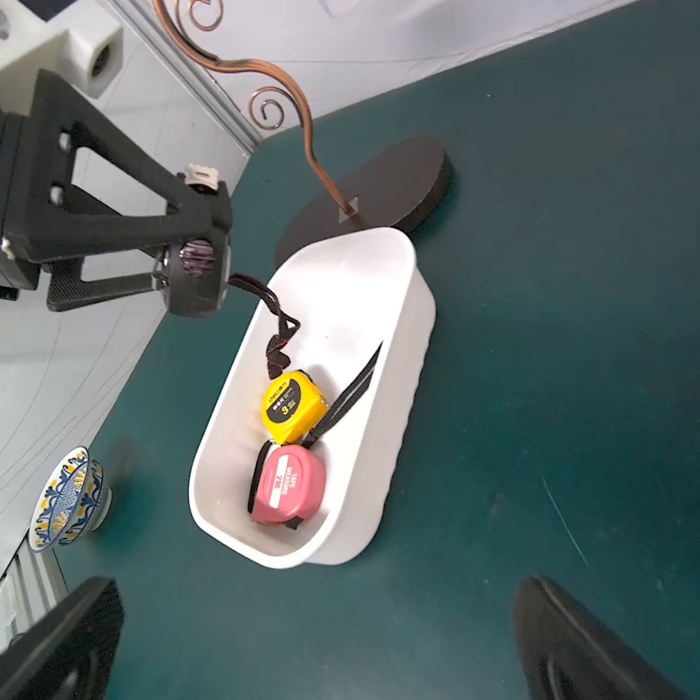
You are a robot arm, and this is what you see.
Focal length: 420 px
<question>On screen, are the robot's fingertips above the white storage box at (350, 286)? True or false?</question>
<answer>False.</answer>
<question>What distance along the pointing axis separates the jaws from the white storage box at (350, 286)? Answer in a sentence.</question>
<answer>For the fingertips to be even with the white storage box, the arm must advance 13.4 inches.</answer>
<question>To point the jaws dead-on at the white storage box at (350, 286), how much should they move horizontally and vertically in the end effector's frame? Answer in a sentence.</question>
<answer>Aligning the claw with the white storage box at (350, 286) in the gripper's frame takes 1.7 inches right and 1.2 inches down.</answer>
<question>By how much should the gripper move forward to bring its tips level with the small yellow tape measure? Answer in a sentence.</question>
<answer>In the pointing direction, the distance still to close between the jaws and the small yellow tape measure is 9.8 inches.</answer>
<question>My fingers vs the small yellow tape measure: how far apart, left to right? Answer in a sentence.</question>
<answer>In the left-right direction, the small yellow tape measure is displaced from the claw by 0.3 inches left.</answer>
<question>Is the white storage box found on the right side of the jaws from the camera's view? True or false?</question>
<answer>true</answer>
